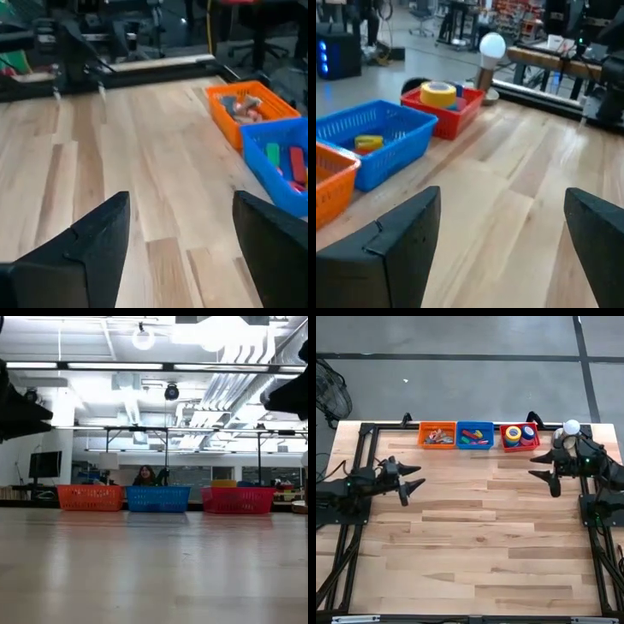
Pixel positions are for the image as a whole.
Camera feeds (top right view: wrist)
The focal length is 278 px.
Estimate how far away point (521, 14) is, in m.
3.940
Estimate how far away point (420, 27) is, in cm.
515.3
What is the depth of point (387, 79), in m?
3.565
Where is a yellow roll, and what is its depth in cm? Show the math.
Position in the image: (438, 92)
Endpoints: (420, 93), (455, 96)
Span in pixels = sqrt((455 - 420)^2 + (96 - 93)^2) = 35 px
Real span: about 5.9 cm
Distance = focal length * real span / span in pixels = 278 * 5.9 / 35 = 46.9 cm
